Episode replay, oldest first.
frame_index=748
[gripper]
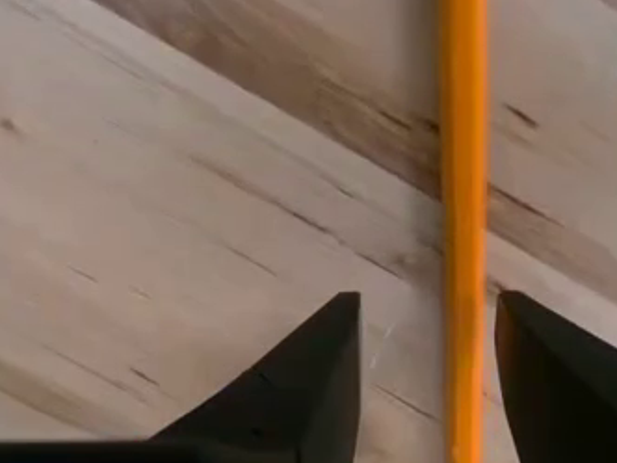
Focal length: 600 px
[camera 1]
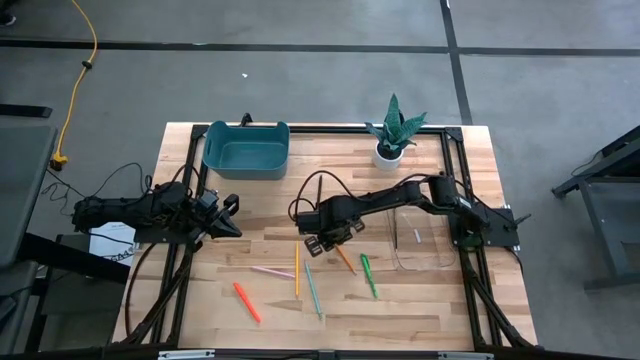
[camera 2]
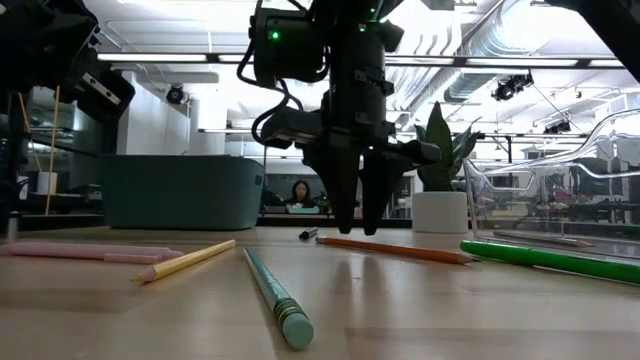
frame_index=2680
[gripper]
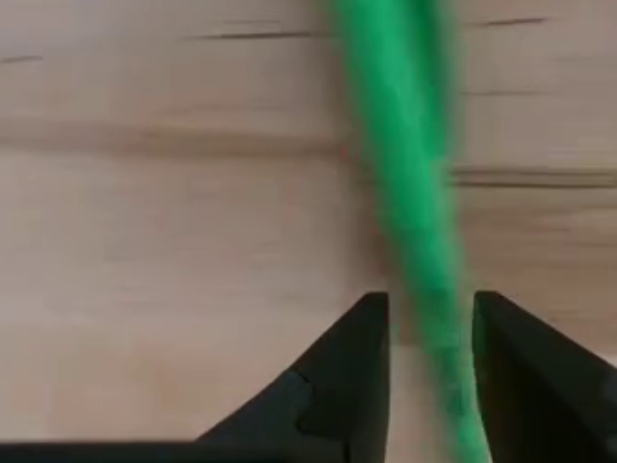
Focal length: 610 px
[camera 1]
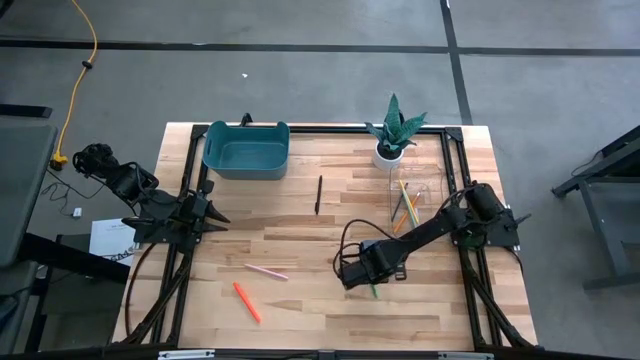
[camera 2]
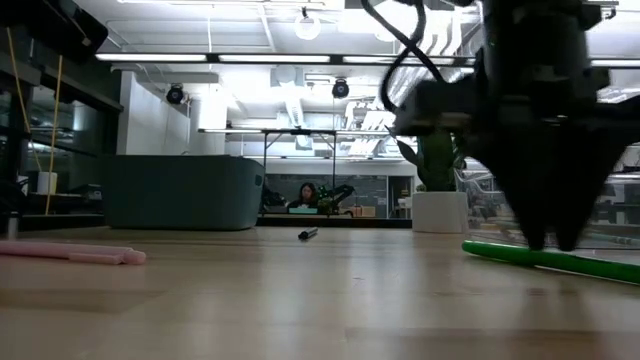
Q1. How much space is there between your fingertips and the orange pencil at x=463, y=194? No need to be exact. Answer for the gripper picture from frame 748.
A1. 1 inch.

